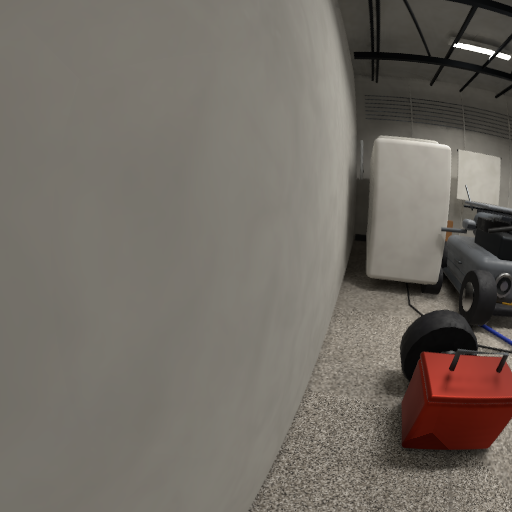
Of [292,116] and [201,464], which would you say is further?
[292,116]

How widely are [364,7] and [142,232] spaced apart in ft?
16.286

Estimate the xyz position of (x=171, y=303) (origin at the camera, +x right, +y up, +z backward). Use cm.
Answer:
(-11.9, -6.7, -35.0)

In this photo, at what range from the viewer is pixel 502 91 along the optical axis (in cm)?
342.2

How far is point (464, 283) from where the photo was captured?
2.589 m

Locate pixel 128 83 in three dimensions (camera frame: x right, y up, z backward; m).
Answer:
(-0.142, 0.192, -0.223)

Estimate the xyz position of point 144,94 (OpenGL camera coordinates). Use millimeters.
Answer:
(-132, 191, -248)

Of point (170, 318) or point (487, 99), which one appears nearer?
point (170, 318)

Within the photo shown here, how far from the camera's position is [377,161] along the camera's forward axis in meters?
2.995

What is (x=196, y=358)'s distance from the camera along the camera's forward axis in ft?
1.375

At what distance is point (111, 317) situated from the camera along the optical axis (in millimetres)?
253

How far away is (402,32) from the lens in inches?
119.00

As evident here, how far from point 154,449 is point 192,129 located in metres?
0.499

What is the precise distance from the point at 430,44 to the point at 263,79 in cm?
568.5

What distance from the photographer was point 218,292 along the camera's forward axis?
0.470m

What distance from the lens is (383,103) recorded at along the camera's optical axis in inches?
212.73

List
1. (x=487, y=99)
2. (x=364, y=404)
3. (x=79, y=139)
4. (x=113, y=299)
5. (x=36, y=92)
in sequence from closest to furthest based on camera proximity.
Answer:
(x=36, y=92) < (x=79, y=139) < (x=113, y=299) < (x=364, y=404) < (x=487, y=99)

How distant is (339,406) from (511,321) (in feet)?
9.522

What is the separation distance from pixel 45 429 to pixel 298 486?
56.87 inches

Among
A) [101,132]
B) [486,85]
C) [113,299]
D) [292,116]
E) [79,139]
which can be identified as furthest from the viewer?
[486,85]

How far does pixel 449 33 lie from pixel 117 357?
5.936m

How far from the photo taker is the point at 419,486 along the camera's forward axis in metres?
0.846

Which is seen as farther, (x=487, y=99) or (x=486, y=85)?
(x=487, y=99)
